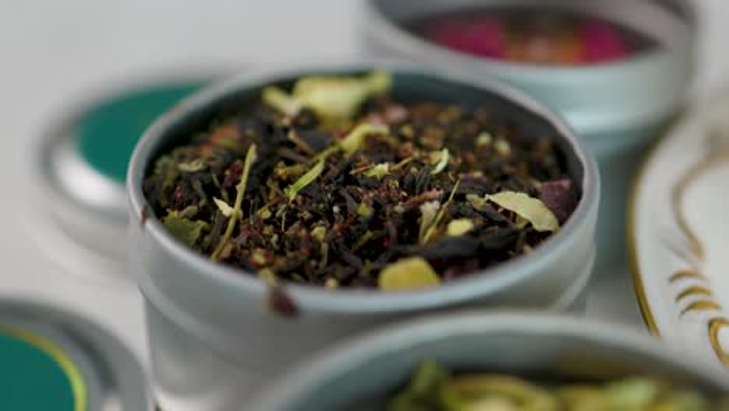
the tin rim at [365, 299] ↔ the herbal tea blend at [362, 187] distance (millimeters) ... 27
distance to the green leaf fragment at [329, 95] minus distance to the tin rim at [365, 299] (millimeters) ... 54
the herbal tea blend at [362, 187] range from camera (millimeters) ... 196
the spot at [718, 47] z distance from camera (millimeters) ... 338
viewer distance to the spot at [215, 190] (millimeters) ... 202
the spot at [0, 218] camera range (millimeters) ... 275
